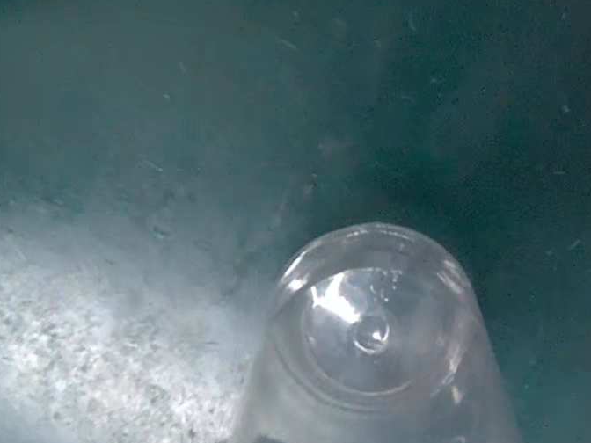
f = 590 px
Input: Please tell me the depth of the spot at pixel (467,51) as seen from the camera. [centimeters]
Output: Approximately 14.6 cm.
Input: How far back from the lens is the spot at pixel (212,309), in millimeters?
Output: Approximately 164 mm.
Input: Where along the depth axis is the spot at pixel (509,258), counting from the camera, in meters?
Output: Approximately 0.153 m.
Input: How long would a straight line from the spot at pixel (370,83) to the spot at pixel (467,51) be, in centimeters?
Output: Approximately 2.5 cm.
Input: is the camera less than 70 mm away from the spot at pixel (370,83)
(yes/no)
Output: No.
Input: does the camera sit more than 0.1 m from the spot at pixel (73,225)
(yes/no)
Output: Yes.
